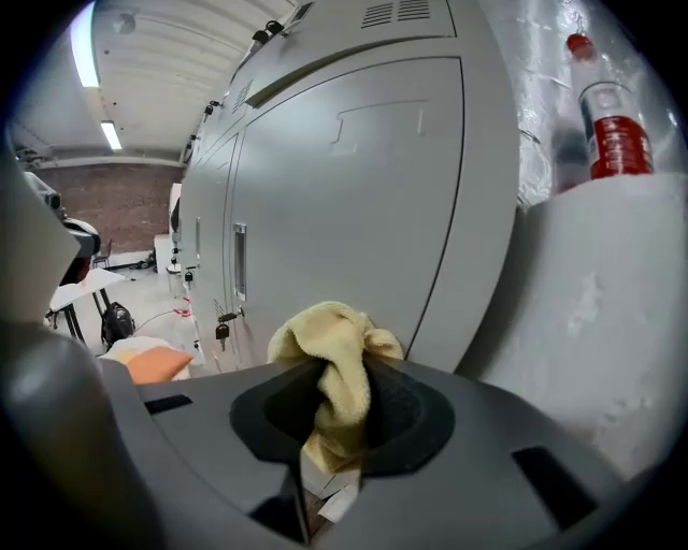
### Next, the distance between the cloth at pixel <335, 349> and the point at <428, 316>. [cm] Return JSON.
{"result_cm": 5.7}

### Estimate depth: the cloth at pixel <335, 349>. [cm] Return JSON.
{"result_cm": 9.0}

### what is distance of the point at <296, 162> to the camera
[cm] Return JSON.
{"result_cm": 12.1}

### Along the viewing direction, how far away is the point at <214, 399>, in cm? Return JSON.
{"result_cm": 3.6}

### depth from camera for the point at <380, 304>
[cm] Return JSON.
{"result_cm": 10.0}

